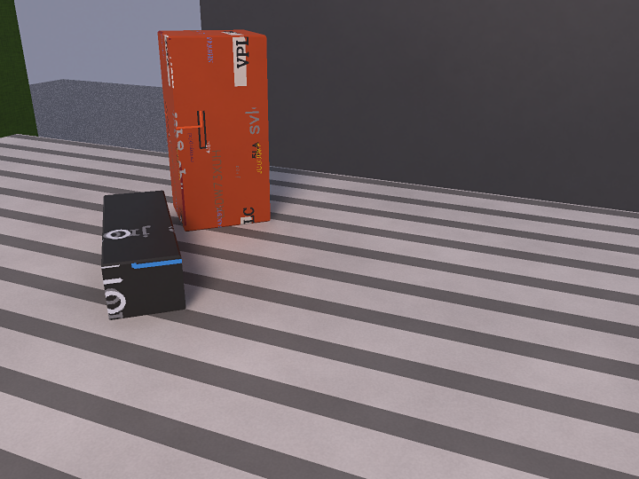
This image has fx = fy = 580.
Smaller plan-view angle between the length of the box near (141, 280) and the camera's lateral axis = 72°
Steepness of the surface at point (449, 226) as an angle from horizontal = 0°
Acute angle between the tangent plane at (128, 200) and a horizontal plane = 0°
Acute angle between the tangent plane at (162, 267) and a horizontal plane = 90°
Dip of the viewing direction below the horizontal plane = 23°
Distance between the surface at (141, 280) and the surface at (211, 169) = 9.5 centimetres
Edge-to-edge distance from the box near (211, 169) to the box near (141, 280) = 0.9 centimetres
